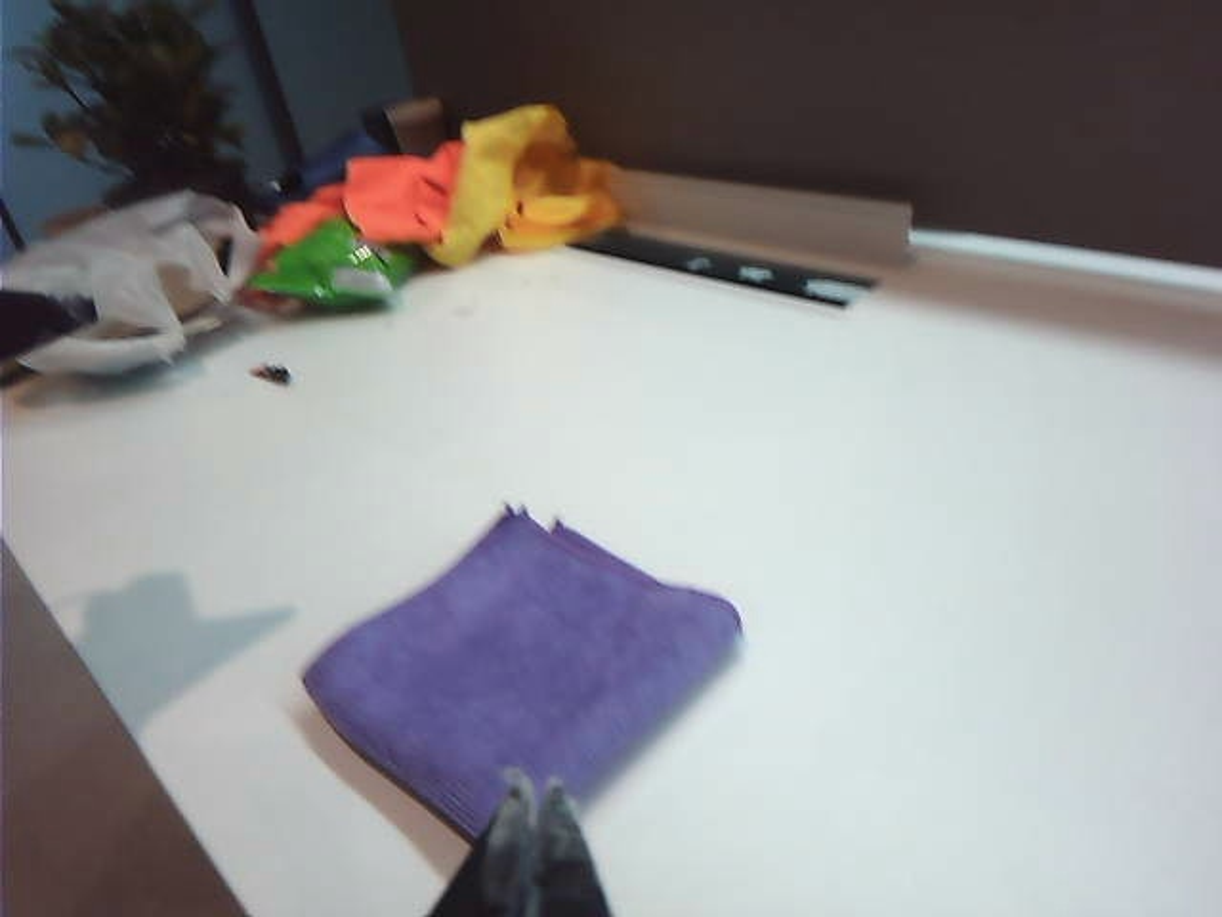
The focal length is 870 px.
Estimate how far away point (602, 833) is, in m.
0.339
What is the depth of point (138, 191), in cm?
92.5
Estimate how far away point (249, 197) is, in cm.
94.0
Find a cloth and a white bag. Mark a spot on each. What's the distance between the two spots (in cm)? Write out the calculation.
Cloth: at (545, 654), depth ≈ 40.9 cm
White bag: at (138, 256), depth ≈ 76.0 cm
Gap in the image plane ≈ 46.8 cm
Depth gap = 76.0 - 40.9 = 35.1 cm
Distance = √(gap in the image plane² + depth gap²) = √(46.8² + 35.1²) = 58.5 cm
